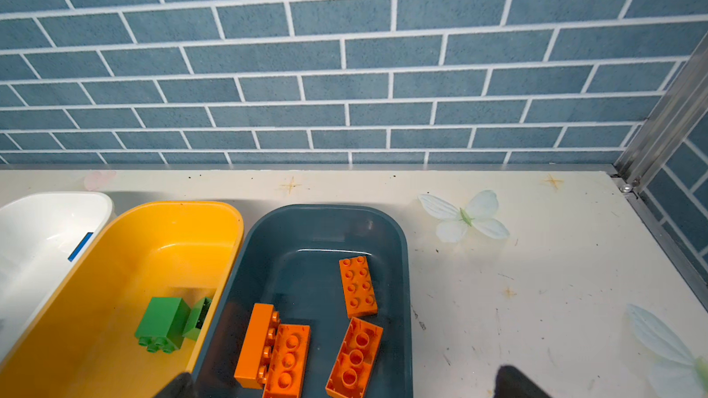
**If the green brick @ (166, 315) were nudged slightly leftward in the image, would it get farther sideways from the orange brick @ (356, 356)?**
Yes.

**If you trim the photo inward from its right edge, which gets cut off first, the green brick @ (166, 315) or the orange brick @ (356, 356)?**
The orange brick.

